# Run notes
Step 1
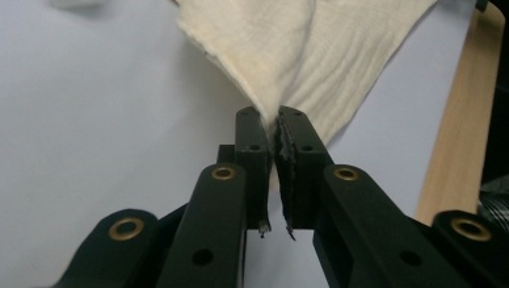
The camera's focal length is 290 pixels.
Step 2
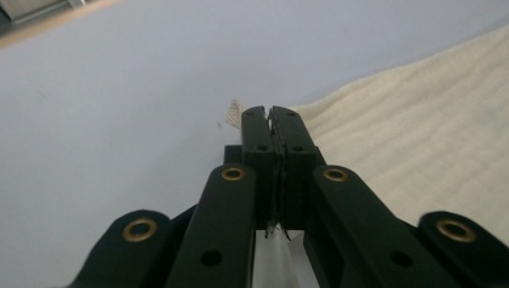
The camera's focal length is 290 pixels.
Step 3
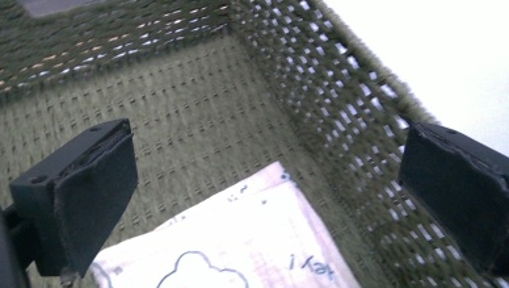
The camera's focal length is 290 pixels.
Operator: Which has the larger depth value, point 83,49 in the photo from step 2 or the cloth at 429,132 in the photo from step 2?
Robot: point 83,49 in the photo from step 2
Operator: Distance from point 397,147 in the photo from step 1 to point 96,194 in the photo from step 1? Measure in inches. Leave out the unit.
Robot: 6.4
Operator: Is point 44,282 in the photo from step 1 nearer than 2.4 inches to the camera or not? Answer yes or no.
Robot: No.
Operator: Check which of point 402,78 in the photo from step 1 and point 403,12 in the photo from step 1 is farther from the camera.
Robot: point 403,12 in the photo from step 1
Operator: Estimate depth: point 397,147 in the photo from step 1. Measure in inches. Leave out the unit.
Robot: 6.8
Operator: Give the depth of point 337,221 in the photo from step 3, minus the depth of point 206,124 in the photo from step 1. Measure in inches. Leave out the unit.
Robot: 2.8
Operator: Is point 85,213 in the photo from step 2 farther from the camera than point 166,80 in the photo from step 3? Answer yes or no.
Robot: No.
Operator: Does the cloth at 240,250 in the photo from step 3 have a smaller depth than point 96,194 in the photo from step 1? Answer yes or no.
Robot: No.
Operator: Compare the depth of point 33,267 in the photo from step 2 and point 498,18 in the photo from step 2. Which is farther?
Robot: point 498,18 in the photo from step 2
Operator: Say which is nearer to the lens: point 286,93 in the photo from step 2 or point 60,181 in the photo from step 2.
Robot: point 60,181 in the photo from step 2
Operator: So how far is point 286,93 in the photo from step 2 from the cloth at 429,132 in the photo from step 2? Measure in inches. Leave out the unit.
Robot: 2.9
